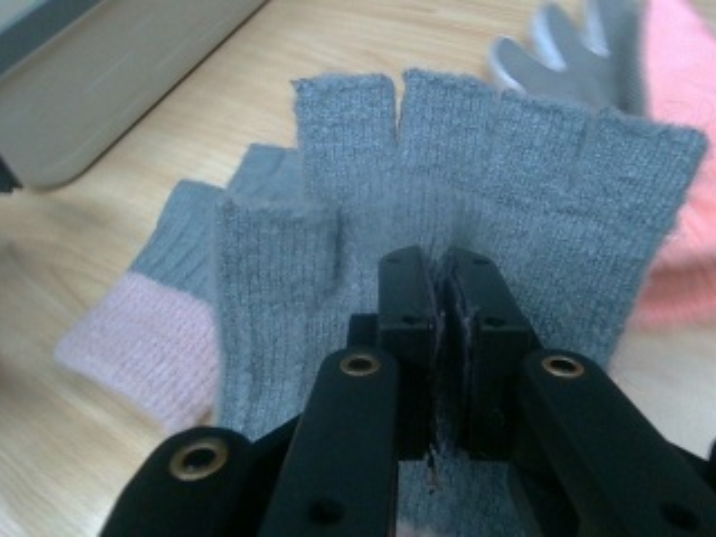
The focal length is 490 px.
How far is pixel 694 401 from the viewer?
0.18 metres

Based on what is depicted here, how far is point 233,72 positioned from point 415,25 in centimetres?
13.1

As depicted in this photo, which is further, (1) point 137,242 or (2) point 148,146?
(2) point 148,146

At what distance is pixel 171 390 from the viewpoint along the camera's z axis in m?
0.21

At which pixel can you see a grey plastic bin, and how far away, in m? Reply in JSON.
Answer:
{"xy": [79, 90], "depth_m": 0.283}

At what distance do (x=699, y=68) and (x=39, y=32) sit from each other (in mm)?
317

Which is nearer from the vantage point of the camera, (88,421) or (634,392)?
(634,392)

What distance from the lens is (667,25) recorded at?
22.2 cm

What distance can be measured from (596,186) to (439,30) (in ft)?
0.90

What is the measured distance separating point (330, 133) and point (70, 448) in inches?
7.52

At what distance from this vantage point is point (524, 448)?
0.07m

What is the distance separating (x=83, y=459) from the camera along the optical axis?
21.4cm

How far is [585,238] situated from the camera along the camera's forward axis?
0.338ft

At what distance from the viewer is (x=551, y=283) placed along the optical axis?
0.11 meters

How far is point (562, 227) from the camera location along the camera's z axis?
105mm

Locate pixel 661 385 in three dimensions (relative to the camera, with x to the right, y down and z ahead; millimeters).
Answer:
(122, 47, 188)

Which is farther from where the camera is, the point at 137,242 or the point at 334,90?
the point at 137,242

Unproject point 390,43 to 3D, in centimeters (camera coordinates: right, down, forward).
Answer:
(2.3, -15.4, 33.1)
